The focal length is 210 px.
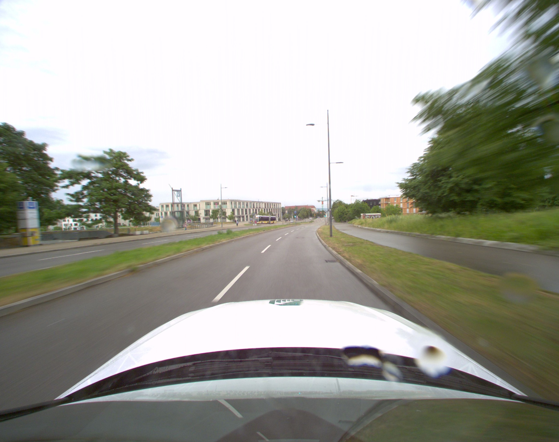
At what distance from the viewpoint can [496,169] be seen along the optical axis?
2143 millimetres

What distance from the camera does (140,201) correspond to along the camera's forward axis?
98.2ft

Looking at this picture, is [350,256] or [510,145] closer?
[510,145]

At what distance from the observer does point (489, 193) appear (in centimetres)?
265

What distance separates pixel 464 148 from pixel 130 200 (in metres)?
32.0

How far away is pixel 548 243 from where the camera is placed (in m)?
6.64

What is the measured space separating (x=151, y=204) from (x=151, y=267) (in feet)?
87.7

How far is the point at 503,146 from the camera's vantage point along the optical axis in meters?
2.51

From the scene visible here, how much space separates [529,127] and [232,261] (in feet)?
25.7

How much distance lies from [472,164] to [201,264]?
24.6 feet

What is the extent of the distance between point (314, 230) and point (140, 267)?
81.3 feet

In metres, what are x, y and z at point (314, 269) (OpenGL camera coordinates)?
(0.99, -1.54, -6.53)

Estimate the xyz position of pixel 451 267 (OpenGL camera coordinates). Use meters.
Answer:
(4.42, -1.23, -5.48)

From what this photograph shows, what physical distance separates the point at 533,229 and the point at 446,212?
33.8ft

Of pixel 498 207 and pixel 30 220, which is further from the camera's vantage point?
pixel 30 220

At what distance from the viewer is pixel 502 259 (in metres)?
6.15

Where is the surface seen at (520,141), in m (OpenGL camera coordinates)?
(2.90, 0.94, -2.56)

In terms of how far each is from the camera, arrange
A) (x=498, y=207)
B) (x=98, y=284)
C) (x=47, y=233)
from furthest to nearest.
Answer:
(x=47, y=233) → (x=498, y=207) → (x=98, y=284)

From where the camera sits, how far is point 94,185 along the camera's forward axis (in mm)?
26428

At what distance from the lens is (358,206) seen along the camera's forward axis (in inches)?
2595

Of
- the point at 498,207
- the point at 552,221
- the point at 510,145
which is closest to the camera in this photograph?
the point at 510,145

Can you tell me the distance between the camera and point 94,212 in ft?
85.7

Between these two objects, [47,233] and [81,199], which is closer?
[81,199]
